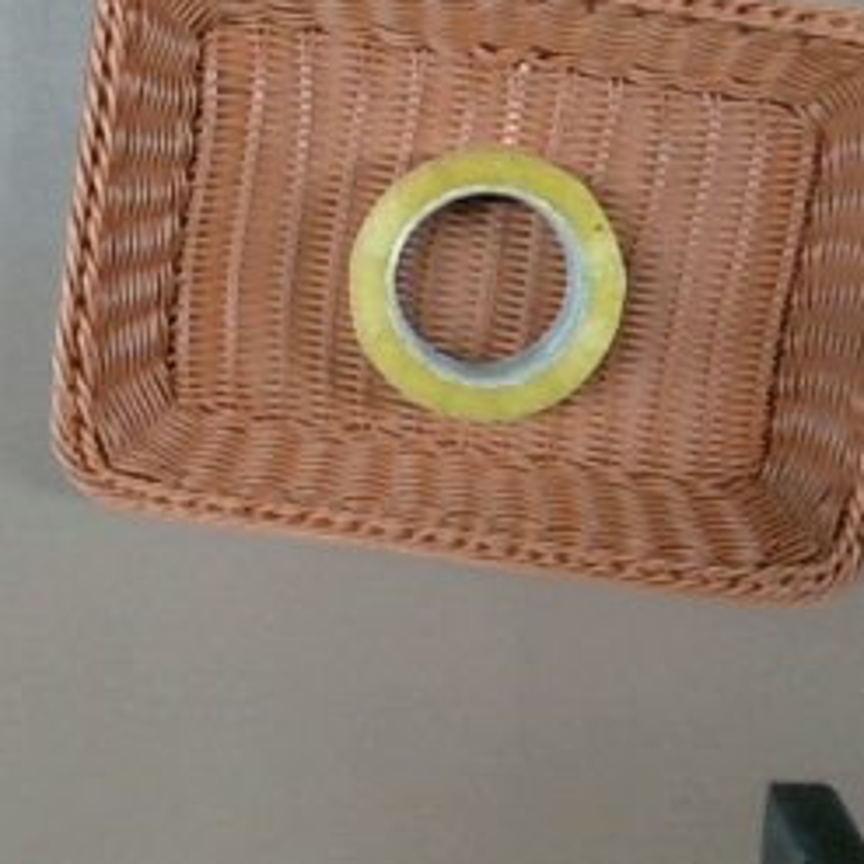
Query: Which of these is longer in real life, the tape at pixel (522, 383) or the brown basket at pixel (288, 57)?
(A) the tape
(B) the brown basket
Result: (B)
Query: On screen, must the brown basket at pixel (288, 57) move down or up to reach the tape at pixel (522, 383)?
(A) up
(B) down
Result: (B)
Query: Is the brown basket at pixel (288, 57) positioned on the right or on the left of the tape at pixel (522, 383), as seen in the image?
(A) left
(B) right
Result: (A)
